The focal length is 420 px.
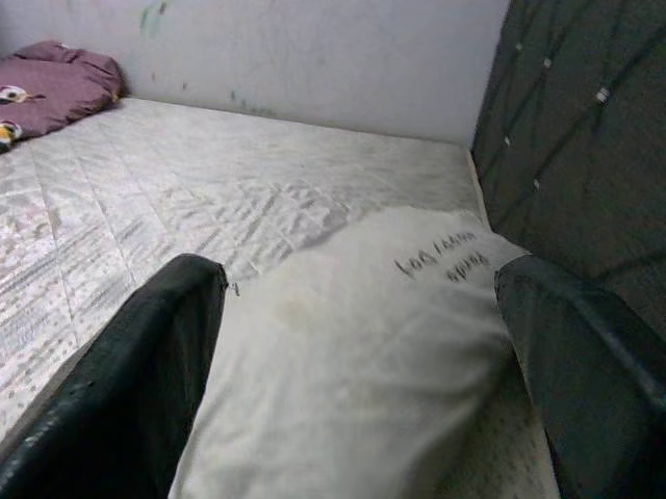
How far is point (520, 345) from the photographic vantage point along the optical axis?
96 millimetres

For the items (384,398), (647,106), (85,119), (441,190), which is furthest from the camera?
(85,119)

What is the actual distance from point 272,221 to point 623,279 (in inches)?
25.10

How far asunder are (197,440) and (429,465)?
0.646ft

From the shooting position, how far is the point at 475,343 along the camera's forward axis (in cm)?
45.3

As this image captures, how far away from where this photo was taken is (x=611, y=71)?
0.519 m

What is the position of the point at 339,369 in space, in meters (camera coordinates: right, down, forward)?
(0.008, 0.113, 0.388)

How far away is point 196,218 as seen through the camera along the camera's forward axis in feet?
2.904

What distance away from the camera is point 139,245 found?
2.584 feet

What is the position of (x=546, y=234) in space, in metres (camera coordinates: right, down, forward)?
(0.319, -0.017, 0.628)

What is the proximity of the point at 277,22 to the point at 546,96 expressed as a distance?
93.0 cm

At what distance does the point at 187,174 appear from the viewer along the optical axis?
1.058 meters

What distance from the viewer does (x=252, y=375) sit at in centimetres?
38.8

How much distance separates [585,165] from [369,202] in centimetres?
51.9

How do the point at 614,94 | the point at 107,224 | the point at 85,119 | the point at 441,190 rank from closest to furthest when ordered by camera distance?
the point at 614,94 → the point at 107,224 → the point at 441,190 → the point at 85,119

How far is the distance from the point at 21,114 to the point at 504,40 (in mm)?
1366

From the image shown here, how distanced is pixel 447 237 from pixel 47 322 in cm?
58.0

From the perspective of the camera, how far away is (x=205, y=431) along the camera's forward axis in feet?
1.196

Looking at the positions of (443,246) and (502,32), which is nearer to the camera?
(443,246)

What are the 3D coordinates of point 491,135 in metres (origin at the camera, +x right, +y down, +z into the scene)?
(0.412, -0.283, 1.090)

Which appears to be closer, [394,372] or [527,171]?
[394,372]

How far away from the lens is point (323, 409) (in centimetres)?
36.1

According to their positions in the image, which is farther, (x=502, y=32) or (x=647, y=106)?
(x=502, y=32)
